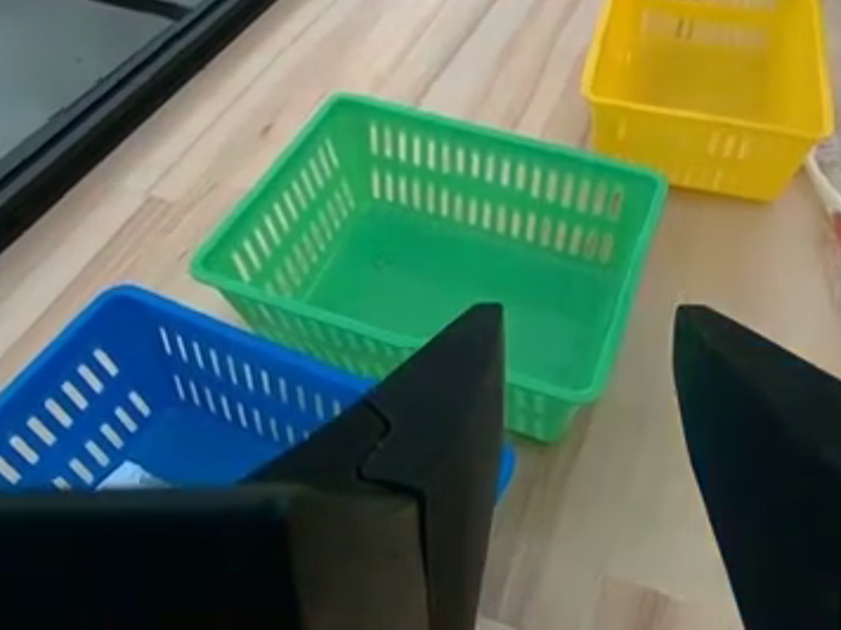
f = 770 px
**Shift the hand to face the blue bin at (157, 390): how much over and up or down in mm? Answer in JSON. Positive means left and down.**
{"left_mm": 145, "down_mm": 101}

**how far is the blue bin at (157, 390) in front of gripper along the direction its pointing
(in mm) Answer in JSON.**
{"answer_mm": 142}

